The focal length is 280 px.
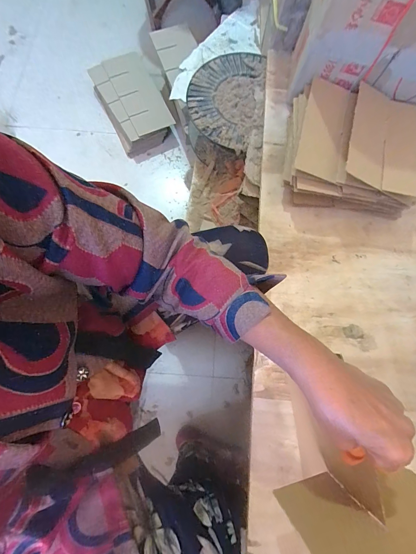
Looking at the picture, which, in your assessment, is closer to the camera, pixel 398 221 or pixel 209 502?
pixel 209 502

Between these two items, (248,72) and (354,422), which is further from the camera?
(248,72)

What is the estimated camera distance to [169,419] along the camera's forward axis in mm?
748

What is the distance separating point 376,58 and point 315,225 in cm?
28.6

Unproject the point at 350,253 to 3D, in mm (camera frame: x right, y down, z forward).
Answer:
(272, -44, 518)

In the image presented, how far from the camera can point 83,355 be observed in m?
0.310

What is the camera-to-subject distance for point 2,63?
3.051ft

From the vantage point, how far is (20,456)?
0.578 feet

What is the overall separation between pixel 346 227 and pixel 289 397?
333 millimetres

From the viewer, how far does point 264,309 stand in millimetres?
266

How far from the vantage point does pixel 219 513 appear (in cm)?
44.3

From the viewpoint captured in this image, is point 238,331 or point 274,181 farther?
point 274,181

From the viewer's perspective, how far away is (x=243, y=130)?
573 millimetres

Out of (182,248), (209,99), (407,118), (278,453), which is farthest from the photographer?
(209,99)

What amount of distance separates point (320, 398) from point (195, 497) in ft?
1.144

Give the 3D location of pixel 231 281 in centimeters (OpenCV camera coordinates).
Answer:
(2.4, 0.5, 28.3)

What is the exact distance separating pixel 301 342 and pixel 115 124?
0.932m

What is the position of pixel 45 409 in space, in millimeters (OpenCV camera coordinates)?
(-114, 93, 198)

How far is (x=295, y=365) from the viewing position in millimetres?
249

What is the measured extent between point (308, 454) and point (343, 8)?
671 mm

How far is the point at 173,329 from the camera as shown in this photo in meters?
0.451

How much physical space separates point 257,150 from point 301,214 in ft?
0.535

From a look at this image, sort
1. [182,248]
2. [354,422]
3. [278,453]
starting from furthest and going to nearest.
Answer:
[278,453]
[182,248]
[354,422]
